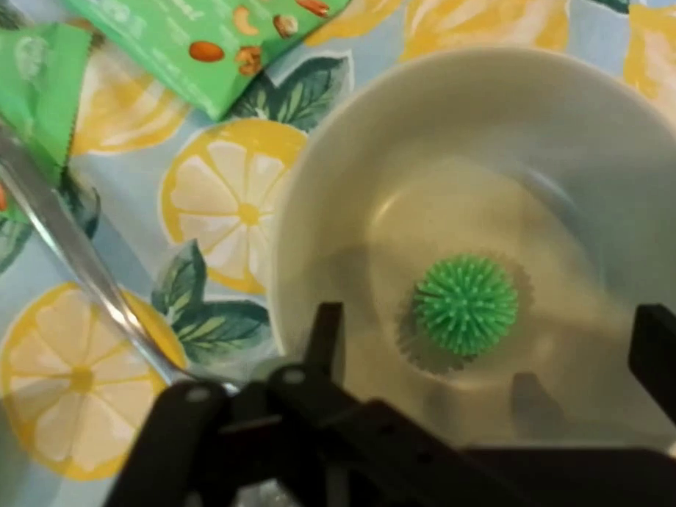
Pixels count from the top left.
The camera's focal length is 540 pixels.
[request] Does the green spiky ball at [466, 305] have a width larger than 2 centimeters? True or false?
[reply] true
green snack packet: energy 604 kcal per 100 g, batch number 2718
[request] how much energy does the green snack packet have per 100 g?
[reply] the green snack packet has 604 kcal per 100 g.
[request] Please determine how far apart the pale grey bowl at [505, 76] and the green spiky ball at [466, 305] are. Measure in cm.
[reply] 8.1 centimeters
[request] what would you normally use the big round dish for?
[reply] holding or serving food
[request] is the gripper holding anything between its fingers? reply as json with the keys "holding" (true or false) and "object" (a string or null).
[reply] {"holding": false, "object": null}
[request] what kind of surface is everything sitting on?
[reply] it's all on a light blue cloth printed with lemon slices and green leaves.
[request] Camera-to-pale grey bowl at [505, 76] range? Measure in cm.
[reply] 18.4 centimeters
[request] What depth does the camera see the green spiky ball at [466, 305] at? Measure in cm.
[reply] 19.8 centimeters
